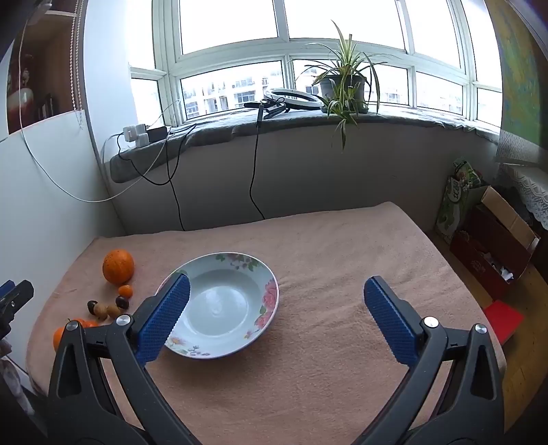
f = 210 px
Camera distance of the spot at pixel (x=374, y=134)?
About 19.8 in
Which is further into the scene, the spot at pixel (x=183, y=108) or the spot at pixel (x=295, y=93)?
The spot at pixel (x=183, y=108)
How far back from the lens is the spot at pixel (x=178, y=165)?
About 20.1 in
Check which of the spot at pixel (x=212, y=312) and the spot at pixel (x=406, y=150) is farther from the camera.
The spot at pixel (x=406, y=150)
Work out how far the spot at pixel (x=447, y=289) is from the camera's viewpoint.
About 8.6 in
